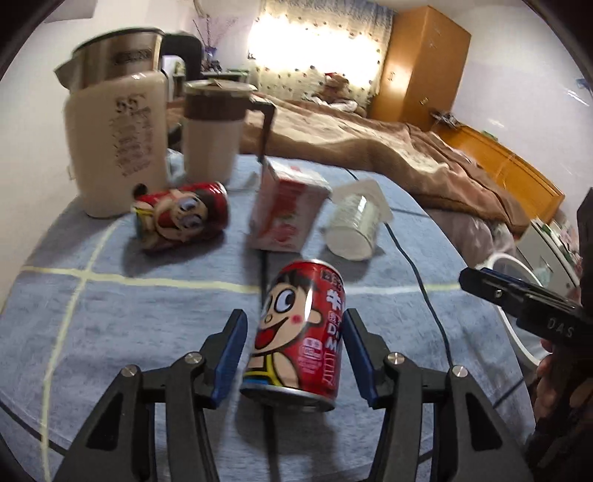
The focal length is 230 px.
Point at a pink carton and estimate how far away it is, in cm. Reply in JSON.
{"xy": [291, 196], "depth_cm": 17.2}
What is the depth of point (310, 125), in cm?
90.1
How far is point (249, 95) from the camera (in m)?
0.22
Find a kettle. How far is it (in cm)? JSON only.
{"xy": [114, 156], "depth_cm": 16.6}
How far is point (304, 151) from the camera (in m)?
0.51
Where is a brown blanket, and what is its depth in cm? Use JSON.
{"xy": [439, 178], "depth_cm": 64.4}
